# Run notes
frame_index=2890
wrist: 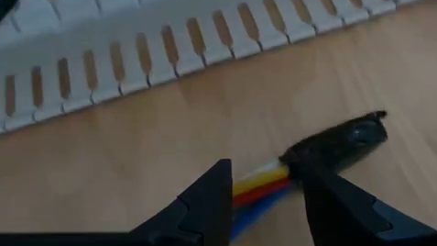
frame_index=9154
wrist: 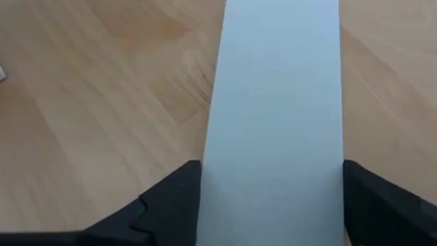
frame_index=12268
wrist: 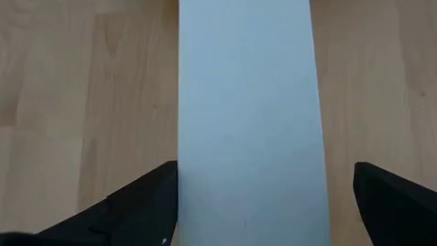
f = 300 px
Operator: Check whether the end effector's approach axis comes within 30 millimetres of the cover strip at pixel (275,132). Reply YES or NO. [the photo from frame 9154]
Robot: YES.
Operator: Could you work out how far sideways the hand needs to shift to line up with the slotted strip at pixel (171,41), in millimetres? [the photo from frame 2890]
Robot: left by 44
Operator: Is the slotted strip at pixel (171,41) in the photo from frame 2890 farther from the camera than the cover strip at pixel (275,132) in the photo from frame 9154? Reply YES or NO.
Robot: YES.
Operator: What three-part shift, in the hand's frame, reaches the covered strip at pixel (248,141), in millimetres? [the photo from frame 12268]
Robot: left by 7, up by 16, back by 6
